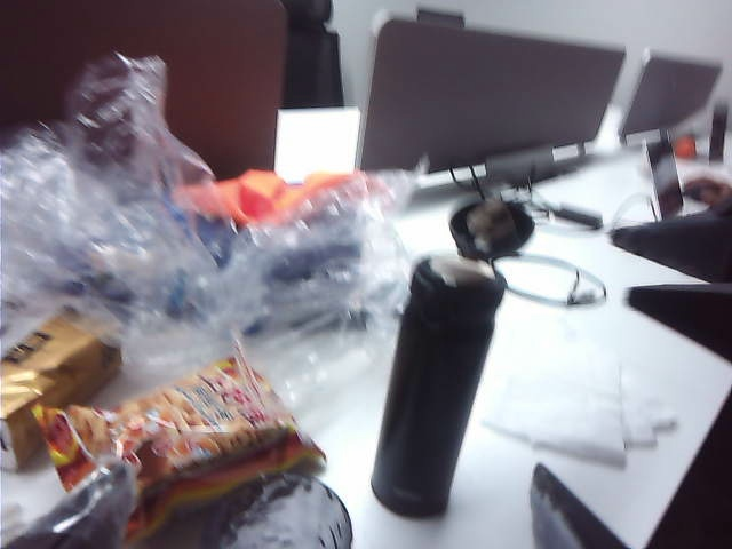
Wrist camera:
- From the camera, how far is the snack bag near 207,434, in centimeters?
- 36.8cm
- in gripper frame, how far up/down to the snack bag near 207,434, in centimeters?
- Down: 19.7cm
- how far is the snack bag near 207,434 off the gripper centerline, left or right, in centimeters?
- Left: 11.2cm
